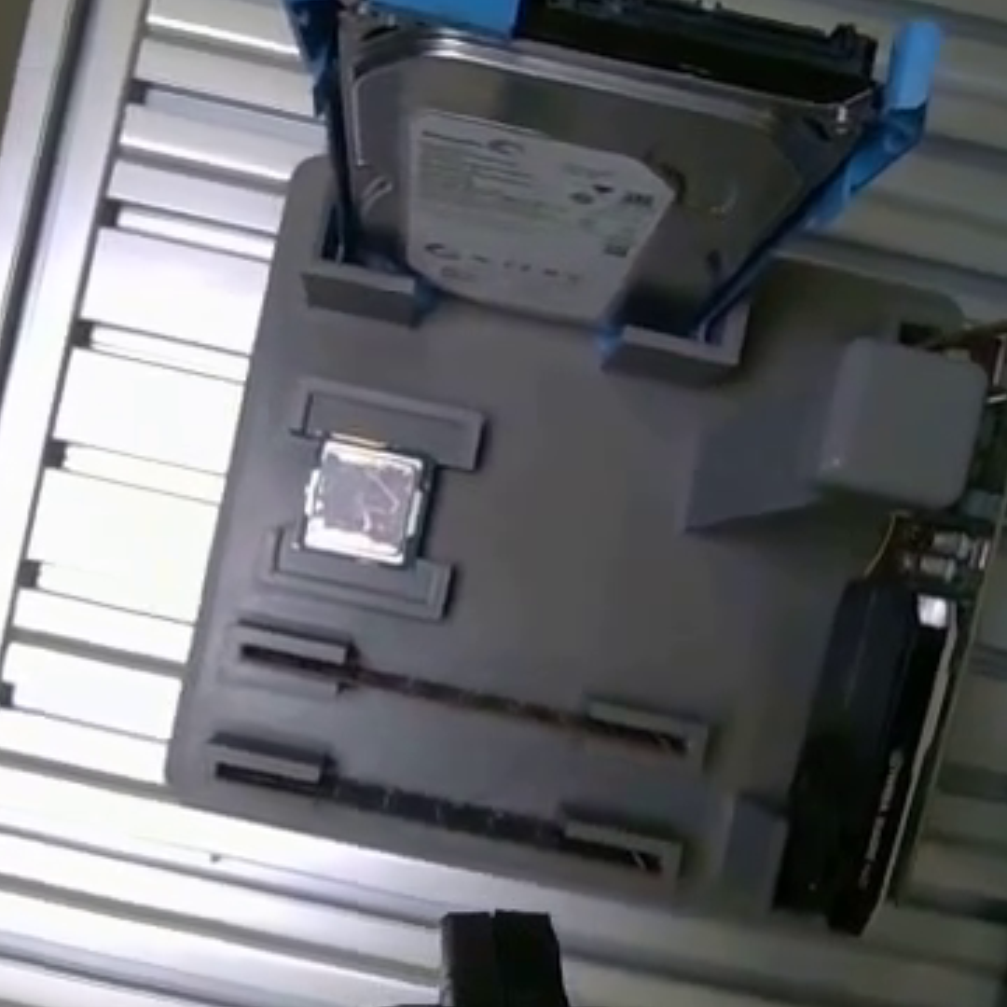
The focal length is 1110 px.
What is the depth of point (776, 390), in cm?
34.6
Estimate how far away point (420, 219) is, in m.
0.283
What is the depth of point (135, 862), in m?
0.356
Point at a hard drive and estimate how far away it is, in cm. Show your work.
Location: (591, 169)
Endpoints: (338, 104), (827, 186)
Apparent size = √((827 - 338)² + (186 - 104)²) = 496 px
Actual size ≈ 10.3 cm
Depth = focal length · actual size / apparent size = 1110 · 10.3 / 496 = 23.1 cm
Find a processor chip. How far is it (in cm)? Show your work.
Location: (367, 490)
Endpoints: (306, 491), (421, 514)
Apparent size = √((421 - 306)² + (514 - 491)²) = 117 px
Actual size ≈ 3.5 cm
Depth = focal length · actual size / apparent size = 1110 · 3.5 / 117 = 33.2 cm
